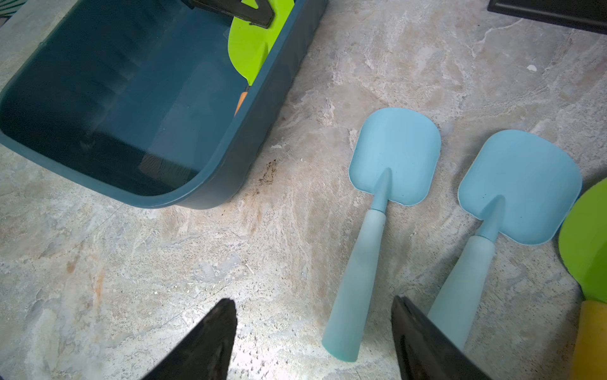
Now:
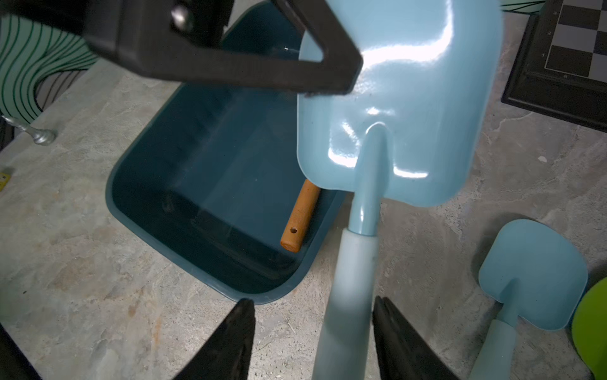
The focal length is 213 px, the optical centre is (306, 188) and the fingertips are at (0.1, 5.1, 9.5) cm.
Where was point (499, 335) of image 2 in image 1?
[475, 251]
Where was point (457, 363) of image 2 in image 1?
[433, 288]
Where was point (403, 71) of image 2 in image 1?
out of view
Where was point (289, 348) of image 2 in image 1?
[246, 289]
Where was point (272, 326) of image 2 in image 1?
[228, 269]
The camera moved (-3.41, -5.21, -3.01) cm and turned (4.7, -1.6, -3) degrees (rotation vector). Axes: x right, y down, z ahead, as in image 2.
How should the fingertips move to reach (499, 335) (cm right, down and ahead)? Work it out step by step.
Same point in image 1: (475, 251)
Lens distortion: small, but non-square pixels can throw off triangulation
Depth ~ 18.4 cm
Right of the camera ~ 16.7 cm
Down from the camera ~ 11.8 cm
From the fingertips = (right, down, depth) - fingertips = (16.7, 11.8, 18.4) - (0.1, 5.1, 9.5) = (16.6, 6.7, 8.9) cm
Between the fingers? no
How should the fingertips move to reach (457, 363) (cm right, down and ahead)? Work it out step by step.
Same point in image 1: (433, 288)
Lens distortion: small, but non-square pixels can throw off triangulation
Depth ~ 18.8 cm
Right of the camera ~ 13.3 cm
Down from the camera ~ 14.4 cm
From the fingertips = (right, down, depth) - fingertips = (13.3, 14.4, 18.8) - (0.1, 5.1, 9.5) = (13.2, 9.3, 9.3) cm
Between the fingers? no
